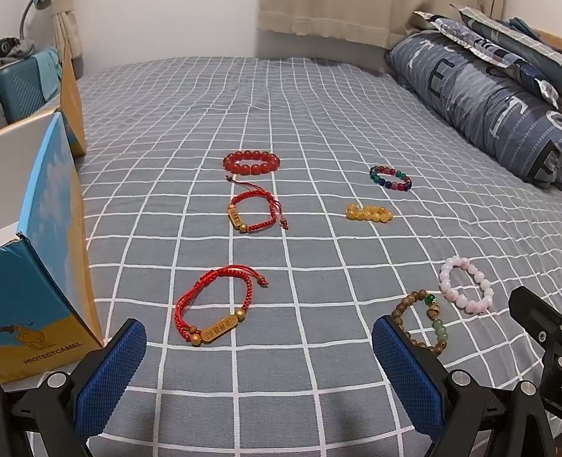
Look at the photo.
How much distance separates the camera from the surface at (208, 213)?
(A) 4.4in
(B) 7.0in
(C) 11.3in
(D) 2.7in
(C) 11.3in
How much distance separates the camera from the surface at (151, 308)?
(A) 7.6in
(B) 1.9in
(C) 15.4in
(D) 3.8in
(A) 7.6in
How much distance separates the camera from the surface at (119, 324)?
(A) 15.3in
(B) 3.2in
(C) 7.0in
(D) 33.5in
(C) 7.0in
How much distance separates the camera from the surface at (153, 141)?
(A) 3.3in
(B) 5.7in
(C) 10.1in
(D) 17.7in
(D) 17.7in
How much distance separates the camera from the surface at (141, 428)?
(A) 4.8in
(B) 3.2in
(A) 4.8in
